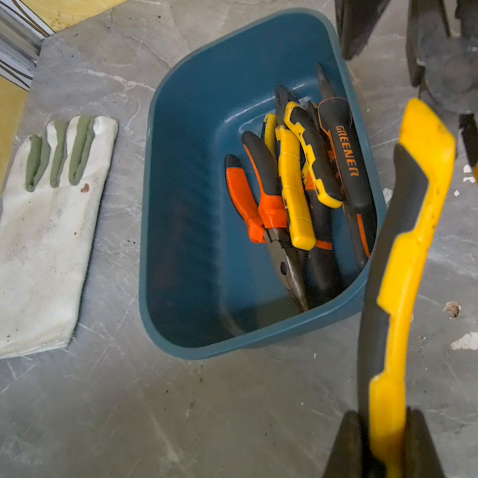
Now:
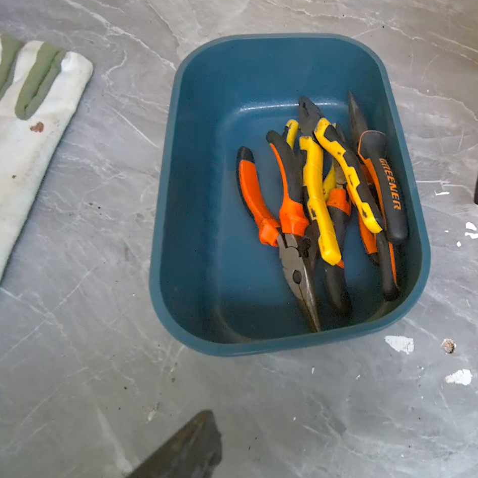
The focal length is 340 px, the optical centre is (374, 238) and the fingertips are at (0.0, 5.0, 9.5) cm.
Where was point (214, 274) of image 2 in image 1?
[219, 280]
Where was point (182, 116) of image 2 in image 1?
[160, 146]
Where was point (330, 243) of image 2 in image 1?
[300, 229]
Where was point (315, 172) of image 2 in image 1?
[290, 160]
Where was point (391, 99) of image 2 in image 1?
[341, 58]
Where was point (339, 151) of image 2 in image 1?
[299, 132]
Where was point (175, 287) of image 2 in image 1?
[171, 302]
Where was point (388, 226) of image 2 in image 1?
[348, 197]
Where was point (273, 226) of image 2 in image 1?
[258, 223]
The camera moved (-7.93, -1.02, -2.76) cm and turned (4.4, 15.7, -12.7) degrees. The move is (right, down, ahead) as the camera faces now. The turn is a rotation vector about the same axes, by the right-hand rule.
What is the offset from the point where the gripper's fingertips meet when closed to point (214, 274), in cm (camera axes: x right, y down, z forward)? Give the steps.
In image 1: (219, 280)
Lens distortion: small
Corrected for the turn = (219, 280) rotated by (-4.4, -15.7, 12.7) degrees = (74, 263)
Shift in x = 74 - 214 = -140 px
Pixels from centre = 74 - 374 = -300 px
Depth = (focal length * move right - pixels from centre * move ahead) / shift = (340 * (-7.93) - (-300) * (-2.76)) / (-140) = (-2696.2 - 828) / (-140) = -3524.2 / (-140) = 25.2 cm
Right of the camera ≈ -11.9 cm
Down from the camera ≈ 2.5 cm
From the fingertips = (right, down, depth) - fingertips = (-11.9, 2.5, 25.2) - (0.0, 5.0, 9.5) = (-11.9, -2.5, 15.7) cm
Would the fingertips close on that exact spot? no
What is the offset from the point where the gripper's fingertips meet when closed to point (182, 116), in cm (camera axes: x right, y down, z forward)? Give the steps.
In image 1: (160, 146)
Lens distortion: small
Corrected for the turn = (160, 146) rotated by (-4.4, -15.7, 12.7) degrees = (40, 89)
Shift in x = 40 - 182 = -142 px
Pixels from centre = 40 - 374 = -334 px
Depth = (focal length * move right - pixels from centre * move ahead) / shift = (340 * (-7.93) - (-334) * (-2.76)) / (-142) = (-2696.2 - 921.84) / (-142) = -3618.04 / (-142) = 25.5 cm
Right of the camera ≈ -14.5 cm
Down from the camera ≈ -8.6 cm
From the fingertips = (right, down, depth) - fingertips = (-14.5, -8.6, 25.5) - (0.0, 5.0, 9.5) = (-14.5, -13.6, 16.0) cm
Would the fingertips close on that exact spot? no
